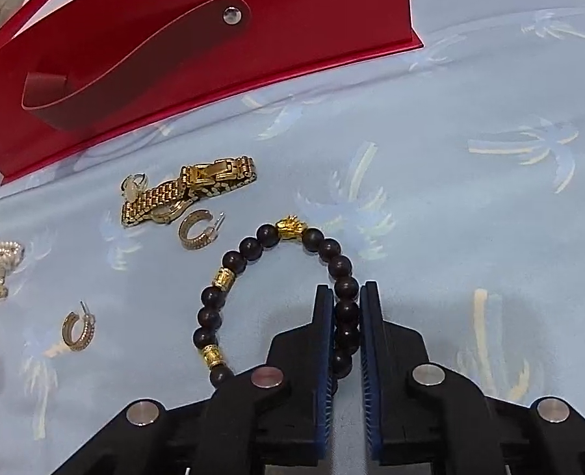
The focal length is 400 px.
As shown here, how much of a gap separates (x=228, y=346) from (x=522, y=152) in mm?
136

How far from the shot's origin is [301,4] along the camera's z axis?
7.29 inches

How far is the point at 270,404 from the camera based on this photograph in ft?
0.247

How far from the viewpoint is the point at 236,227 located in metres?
0.164

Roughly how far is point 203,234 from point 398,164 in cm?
8.5

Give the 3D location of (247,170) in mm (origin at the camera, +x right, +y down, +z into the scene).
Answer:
(-20, -29, 176)

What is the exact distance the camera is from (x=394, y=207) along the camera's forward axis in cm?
14.7

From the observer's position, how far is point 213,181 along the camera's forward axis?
175 millimetres

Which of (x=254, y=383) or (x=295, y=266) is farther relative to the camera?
(x=295, y=266)

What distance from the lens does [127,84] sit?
18.7 cm

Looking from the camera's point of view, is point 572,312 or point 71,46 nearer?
point 572,312

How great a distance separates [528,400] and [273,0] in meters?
0.207

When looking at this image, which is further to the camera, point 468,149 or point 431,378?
point 468,149

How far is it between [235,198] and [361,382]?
0.095 m

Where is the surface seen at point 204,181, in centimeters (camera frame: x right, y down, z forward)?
(-3.9, -2.4, 17.6)

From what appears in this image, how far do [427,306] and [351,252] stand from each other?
0.034 m

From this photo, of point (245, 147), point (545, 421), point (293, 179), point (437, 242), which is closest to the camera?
point (545, 421)

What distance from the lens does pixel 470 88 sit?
173mm

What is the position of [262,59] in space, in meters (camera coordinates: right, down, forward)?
(-0.019, -0.099, 0.212)

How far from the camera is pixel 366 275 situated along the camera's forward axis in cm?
13.5

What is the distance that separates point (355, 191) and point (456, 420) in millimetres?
107

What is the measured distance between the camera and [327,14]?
0.627ft

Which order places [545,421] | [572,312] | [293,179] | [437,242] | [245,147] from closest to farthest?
[545,421]
[572,312]
[437,242]
[293,179]
[245,147]
